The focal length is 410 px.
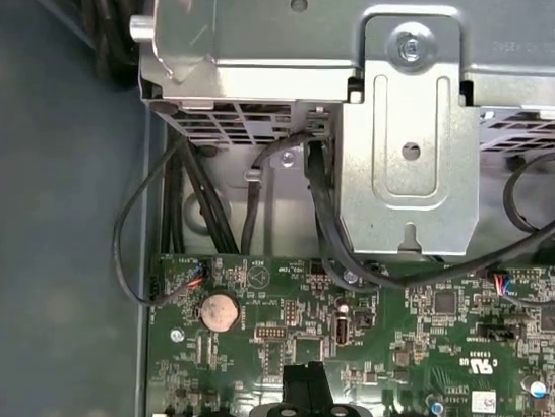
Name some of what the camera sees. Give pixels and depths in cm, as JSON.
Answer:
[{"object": "metal drive cage", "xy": [406, 139], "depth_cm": 14.0}, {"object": "coin battery", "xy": [220, 313], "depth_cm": 21.6}]

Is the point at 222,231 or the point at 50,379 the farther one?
the point at 222,231

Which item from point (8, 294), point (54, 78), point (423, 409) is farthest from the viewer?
point (423, 409)

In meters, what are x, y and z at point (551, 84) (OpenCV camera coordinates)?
(0.097, -0.044, 0.142)

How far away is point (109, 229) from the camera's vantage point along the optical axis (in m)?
0.18

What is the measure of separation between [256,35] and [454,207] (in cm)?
9.2

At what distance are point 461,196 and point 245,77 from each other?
8.7 centimetres

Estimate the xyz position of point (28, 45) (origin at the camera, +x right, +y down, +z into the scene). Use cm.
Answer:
(-7.4, -4.9, 12.1)

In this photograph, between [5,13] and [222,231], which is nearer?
[5,13]

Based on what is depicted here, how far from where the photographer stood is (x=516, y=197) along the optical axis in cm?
23.3

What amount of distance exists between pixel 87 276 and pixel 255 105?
0.09 m

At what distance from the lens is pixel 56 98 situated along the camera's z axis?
13.5 cm

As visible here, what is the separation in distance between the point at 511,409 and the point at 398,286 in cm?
9.8

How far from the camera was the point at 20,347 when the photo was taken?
0.12 meters

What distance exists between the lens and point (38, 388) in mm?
127

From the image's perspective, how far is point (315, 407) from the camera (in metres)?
0.12

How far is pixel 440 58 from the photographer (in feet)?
0.46

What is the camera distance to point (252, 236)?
0.780ft
